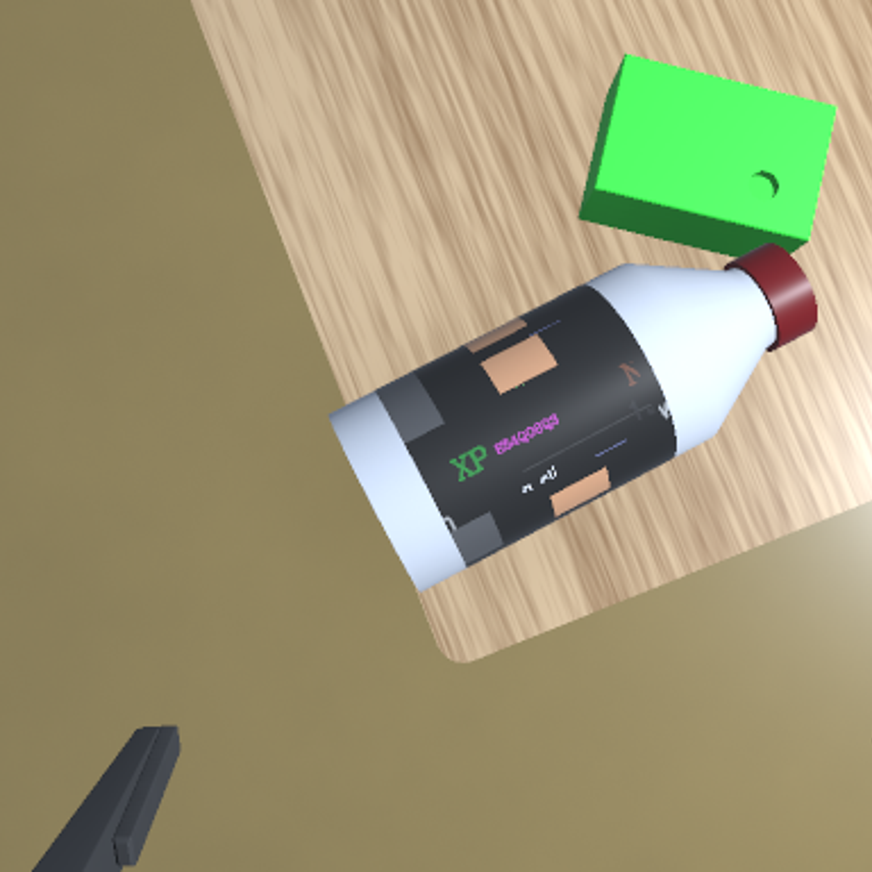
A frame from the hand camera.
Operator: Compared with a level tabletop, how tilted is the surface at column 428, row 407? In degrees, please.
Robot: 32°.
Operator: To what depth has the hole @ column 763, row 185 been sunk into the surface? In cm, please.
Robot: 0.5 centimetres.
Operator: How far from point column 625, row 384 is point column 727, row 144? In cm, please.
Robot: 9.1 centimetres.
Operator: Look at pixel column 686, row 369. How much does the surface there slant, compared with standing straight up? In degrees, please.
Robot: 74°.
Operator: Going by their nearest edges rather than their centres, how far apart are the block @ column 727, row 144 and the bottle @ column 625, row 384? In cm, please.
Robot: 0.4 centimetres.
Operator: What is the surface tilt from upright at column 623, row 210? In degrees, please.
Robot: 0°.
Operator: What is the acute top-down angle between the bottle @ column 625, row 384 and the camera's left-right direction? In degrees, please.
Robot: 28°.
